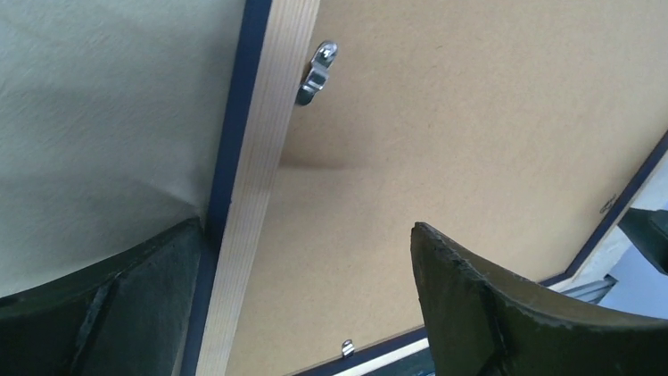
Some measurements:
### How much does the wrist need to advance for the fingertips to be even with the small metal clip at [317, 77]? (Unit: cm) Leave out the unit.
3.5

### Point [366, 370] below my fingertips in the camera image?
yes

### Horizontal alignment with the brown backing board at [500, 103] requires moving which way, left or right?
right

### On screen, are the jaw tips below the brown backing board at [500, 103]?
yes

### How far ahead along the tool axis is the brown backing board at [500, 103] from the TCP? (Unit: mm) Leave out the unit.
83

